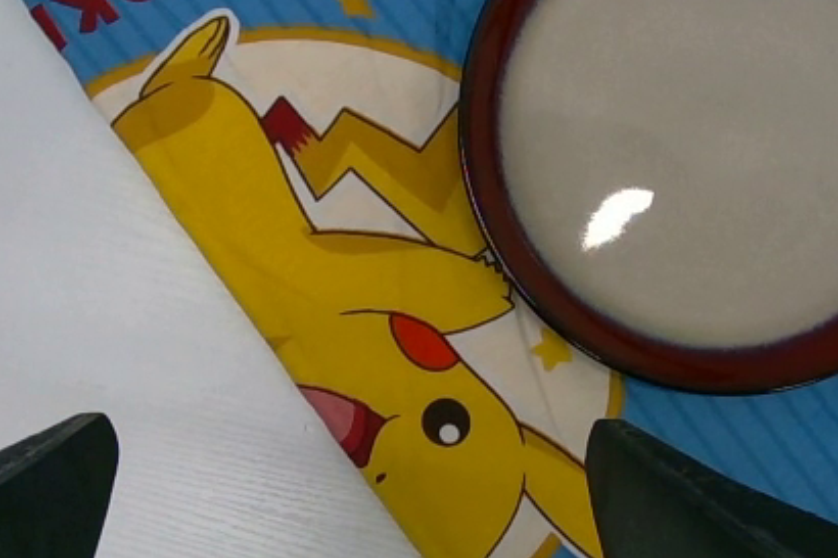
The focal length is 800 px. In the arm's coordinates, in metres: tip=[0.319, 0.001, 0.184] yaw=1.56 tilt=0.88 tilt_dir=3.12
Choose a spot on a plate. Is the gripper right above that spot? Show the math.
Plate: pixel (736, 105)
Going straight down, the gripper lands at: (362, 385)
Error right in the picture ≈ 0.143 m
Error up in the picture ≈ 0.108 m
Picture right, in the arm's axes = (cos(yaw), sin(yaw)) = (cos(1.56), sin(1.56)) = (0.011, 1.000)
Picture up, in the arm's axes = (-sin(yaw), cos(yaw)) = (-1.000, 0.011)
Move = error right × picture right + error up × picture up = 0.143 × (0.011, 1.000) + 0.108 × (-1.000, 0.011) = (-0.106, 0.144) m
Target = tip + move = (0.319, 0.001) + (-0.106, 0.144) = (0.213, 0.145) m
Length of the move = √((-0.106)² + 0.144²) = 0.179 m
Lined up (within 0.02 m)? 0.179 ≥ 0.02, so no
